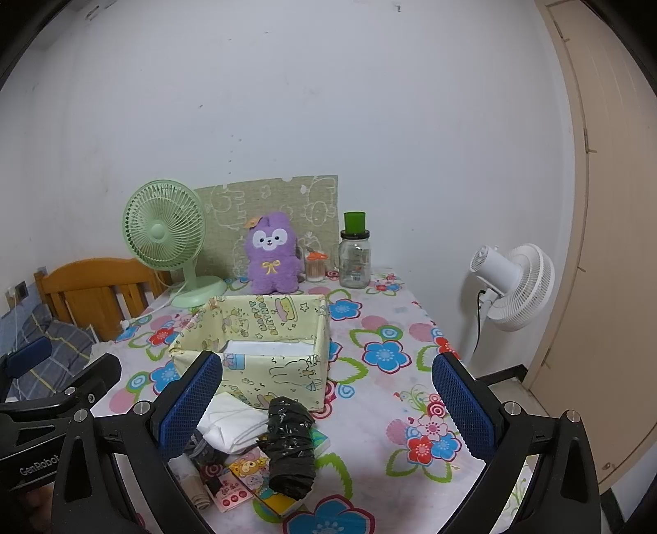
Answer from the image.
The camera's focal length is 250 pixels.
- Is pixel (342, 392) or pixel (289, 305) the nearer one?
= pixel (342, 392)
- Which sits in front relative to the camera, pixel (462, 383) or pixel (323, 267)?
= pixel (462, 383)
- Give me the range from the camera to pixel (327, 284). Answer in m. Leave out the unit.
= 0.664
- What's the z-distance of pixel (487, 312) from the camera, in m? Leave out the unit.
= 0.670
